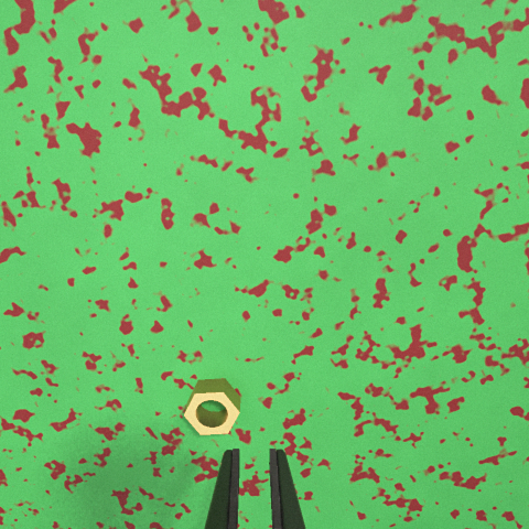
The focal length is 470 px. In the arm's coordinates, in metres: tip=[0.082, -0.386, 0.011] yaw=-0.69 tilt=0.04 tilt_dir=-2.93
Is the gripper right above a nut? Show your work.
Nut: at (211, 418)
Going straight down, the gripper lands at: (258, 345)
Error right in the image ≈ -0.019 m
Error up in the image ≈ -0.032 m
Image right, in the arm's axes = (cos(yaw), sin(yaw)) = (cos(-0.69), sin(-0.69)) = (0.771, -0.637)
Image up, in the arm's axes = (-sin(yaw), cos(yaw)) = (0.637, 0.771)
Move = error right × image right + error up × image up = -0.019 × (0.771, -0.637) + (-0.032) × (0.637, 0.771) = (-0.035, -0.013) m
Target = tip + move = (0.082, -0.386) + (-0.035, -0.013) = (0.047, -0.399) m
Distance to move = √((-0.035)² + (-0.013)²) = 0.037 m
Lined up (within 0.02 m)? 0.037 ≥ 0.02, so no
